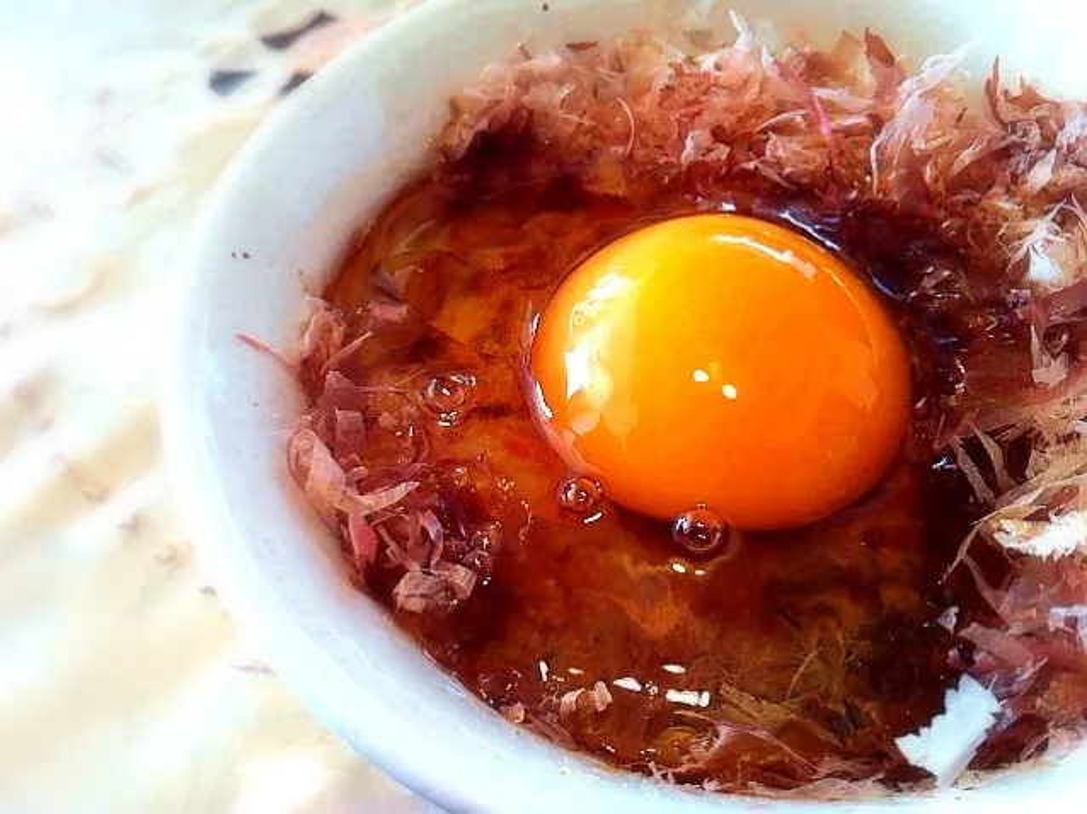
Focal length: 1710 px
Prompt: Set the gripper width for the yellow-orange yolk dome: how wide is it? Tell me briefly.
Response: About 39 mm across.

